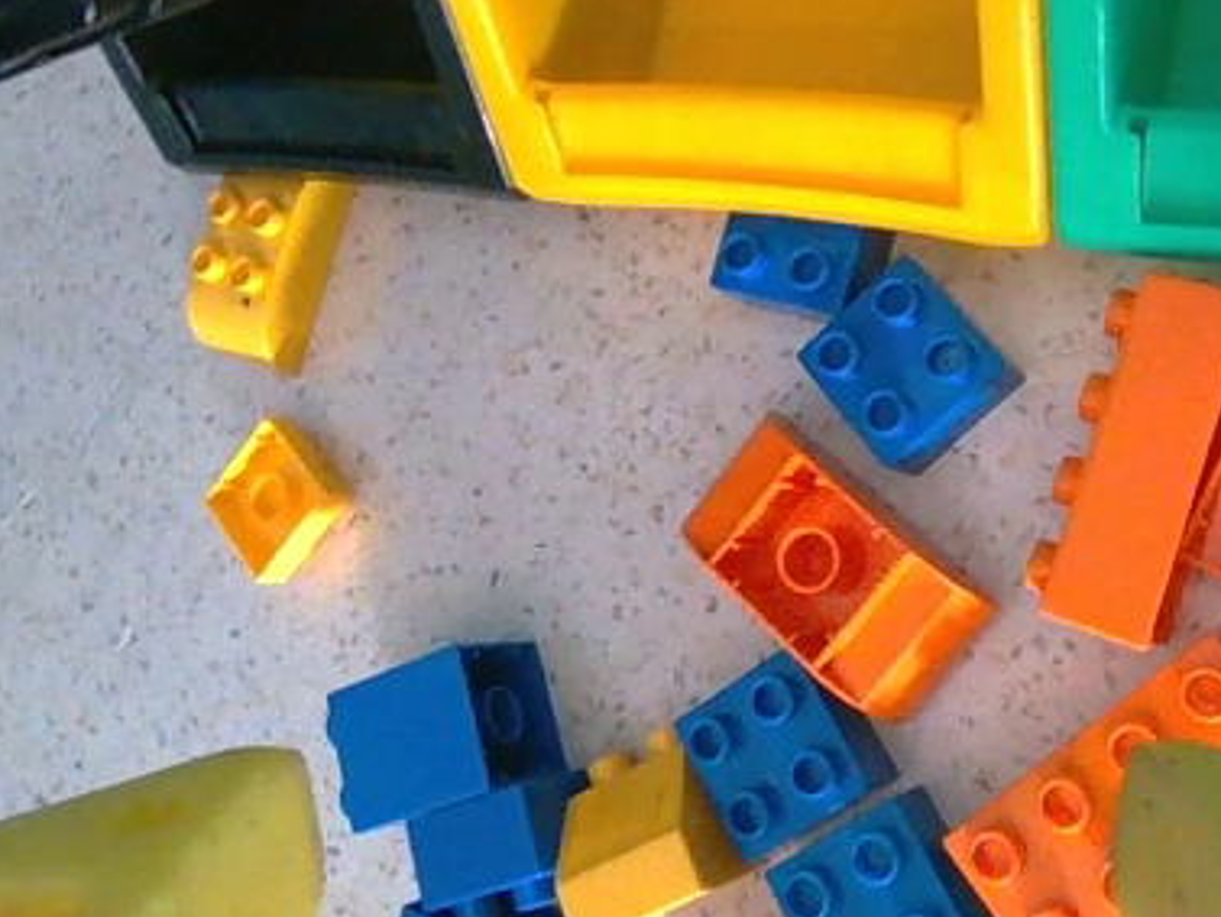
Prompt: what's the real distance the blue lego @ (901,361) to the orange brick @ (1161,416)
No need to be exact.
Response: roughly 5 cm

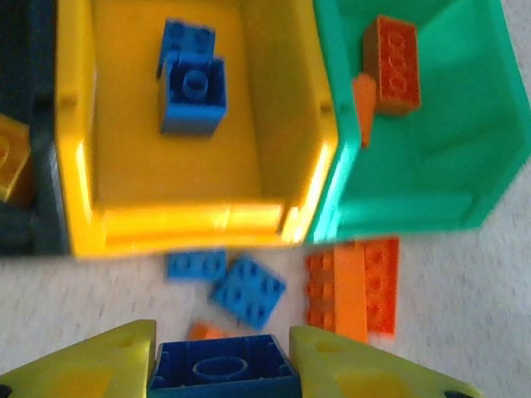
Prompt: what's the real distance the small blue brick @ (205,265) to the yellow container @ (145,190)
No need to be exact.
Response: roughly 6 cm

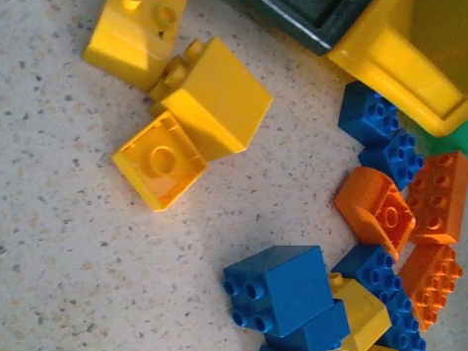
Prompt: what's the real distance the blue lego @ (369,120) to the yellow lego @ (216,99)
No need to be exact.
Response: roughly 13 cm

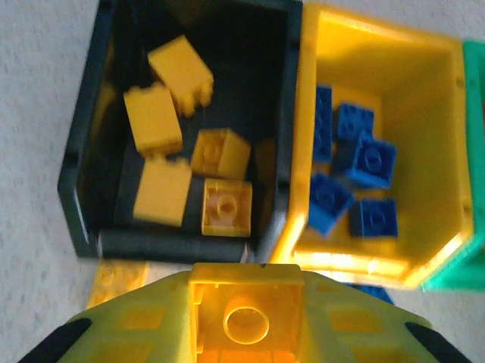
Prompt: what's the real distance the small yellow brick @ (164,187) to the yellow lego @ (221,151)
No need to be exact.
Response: roughly 5 cm

